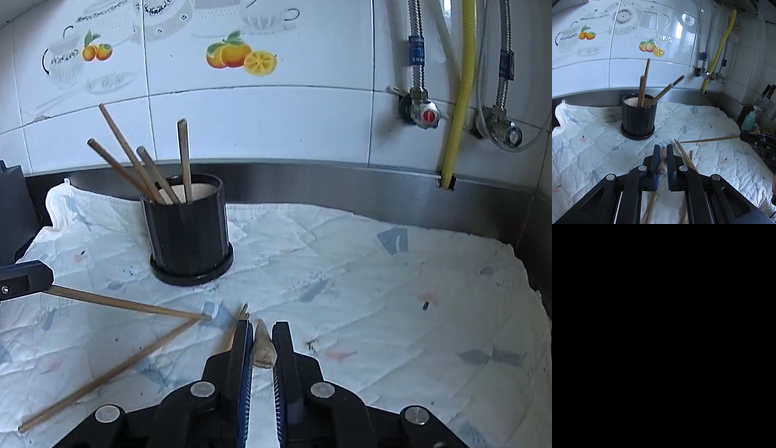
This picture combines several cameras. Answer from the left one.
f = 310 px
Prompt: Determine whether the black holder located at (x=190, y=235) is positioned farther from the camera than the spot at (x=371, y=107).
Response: nope

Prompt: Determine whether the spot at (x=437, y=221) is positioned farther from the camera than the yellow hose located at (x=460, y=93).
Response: yep

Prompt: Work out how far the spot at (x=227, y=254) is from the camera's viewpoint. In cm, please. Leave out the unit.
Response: 40.0

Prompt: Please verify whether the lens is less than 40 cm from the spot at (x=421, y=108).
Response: yep

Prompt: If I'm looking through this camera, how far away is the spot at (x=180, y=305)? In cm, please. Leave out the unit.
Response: 33.3

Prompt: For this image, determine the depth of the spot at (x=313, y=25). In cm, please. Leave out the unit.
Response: 35.3

